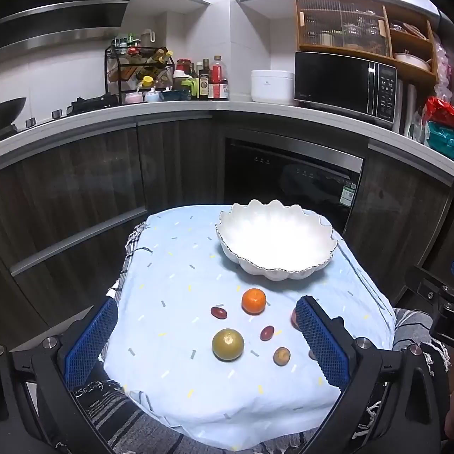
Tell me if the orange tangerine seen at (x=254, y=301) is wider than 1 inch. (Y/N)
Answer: Y
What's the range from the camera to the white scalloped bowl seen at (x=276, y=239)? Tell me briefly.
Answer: 21.3 inches or so.
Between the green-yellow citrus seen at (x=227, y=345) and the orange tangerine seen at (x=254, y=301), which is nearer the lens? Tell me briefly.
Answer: It's the green-yellow citrus.
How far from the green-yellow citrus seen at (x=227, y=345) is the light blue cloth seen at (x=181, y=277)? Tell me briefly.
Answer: roughly 7.6 inches
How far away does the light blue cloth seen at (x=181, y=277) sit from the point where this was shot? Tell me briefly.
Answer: The camera is 17.2 inches from the light blue cloth seen at (x=181, y=277).
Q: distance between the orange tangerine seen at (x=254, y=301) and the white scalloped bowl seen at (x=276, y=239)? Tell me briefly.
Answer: Approximately 9.4 inches.
